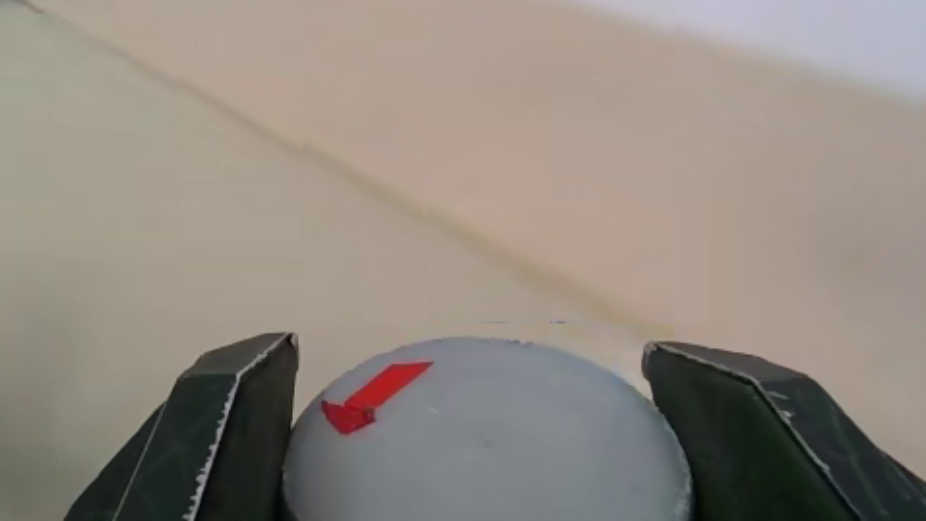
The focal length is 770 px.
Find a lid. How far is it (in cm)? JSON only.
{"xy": [485, 498], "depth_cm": 8.0}
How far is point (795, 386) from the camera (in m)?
0.075
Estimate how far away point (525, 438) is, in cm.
8.7
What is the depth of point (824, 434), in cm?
6.8
